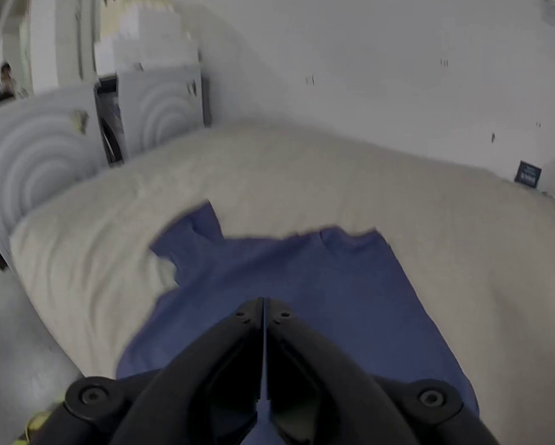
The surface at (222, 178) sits 66.3 cm from the camera.
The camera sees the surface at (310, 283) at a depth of 39.4 cm.
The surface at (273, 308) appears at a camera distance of 10.1 cm.
